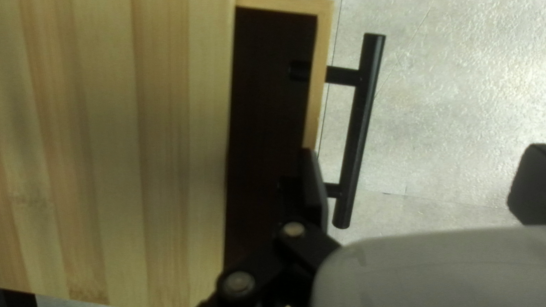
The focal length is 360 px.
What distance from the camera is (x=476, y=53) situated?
27.1cm

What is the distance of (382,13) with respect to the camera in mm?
272

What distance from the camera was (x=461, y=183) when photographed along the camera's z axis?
310mm

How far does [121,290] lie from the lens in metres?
0.189

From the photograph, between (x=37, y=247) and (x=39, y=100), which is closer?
(x=39, y=100)

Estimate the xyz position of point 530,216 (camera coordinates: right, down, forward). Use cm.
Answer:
(10.2, 2.5, 13.8)

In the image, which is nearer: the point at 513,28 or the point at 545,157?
the point at 545,157

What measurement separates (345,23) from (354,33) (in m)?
0.011

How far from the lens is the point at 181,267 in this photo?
179 millimetres

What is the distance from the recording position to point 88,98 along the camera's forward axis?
0.496ft

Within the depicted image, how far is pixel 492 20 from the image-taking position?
261 millimetres

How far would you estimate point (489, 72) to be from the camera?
0.898ft

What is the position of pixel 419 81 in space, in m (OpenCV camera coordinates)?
(0.118, -0.058, 0.286)

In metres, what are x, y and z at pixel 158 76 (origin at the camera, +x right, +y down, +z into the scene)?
(-0.045, -0.030, 0.144)

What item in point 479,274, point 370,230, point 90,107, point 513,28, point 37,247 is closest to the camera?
point 479,274

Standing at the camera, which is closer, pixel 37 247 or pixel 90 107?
pixel 90 107

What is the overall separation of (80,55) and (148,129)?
38 mm

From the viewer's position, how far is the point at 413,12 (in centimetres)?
26.9

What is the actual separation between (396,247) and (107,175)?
0.133m

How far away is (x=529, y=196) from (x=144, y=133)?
159 millimetres

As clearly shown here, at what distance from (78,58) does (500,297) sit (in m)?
0.158

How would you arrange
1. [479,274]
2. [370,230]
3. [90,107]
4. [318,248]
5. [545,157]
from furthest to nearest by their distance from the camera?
[370,230]
[90,107]
[545,157]
[318,248]
[479,274]

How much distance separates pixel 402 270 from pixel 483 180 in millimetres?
282
